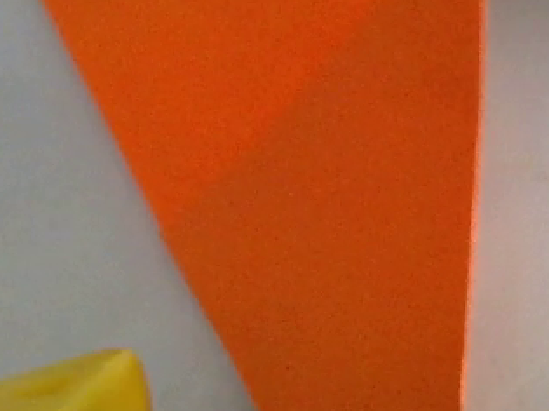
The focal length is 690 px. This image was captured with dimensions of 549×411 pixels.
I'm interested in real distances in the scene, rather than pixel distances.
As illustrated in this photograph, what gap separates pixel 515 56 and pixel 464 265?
0.206ft

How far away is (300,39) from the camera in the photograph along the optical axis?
0.422ft

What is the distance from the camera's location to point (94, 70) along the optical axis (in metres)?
0.161

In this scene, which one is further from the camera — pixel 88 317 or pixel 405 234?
pixel 88 317

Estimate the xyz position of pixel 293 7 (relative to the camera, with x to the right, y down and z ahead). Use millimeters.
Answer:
(4, -38, 129)

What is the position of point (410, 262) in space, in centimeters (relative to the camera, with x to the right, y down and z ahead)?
(2.3, 0.9, 11.4)

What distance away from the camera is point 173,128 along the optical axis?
0.489 feet

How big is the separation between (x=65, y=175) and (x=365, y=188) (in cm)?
7.4

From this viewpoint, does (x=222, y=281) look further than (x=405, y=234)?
Yes

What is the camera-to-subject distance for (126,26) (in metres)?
0.156

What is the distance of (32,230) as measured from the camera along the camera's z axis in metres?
0.158

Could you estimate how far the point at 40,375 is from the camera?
91 mm

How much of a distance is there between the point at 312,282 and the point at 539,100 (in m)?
0.065

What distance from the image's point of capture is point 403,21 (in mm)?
112

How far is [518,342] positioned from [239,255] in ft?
0.188

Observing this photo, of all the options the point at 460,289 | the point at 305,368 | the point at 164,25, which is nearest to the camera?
the point at 460,289

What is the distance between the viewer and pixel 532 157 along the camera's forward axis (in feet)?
0.461

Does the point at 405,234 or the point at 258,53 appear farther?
the point at 258,53

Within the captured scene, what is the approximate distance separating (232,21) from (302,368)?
6.9 cm

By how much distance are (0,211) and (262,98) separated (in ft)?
0.216

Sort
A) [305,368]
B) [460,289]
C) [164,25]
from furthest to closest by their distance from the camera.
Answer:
[164,25], [305,368], [460,289]

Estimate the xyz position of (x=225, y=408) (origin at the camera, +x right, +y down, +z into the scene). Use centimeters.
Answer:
(-0.9, 3.9, 14.1)

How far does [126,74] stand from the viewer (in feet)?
0.512
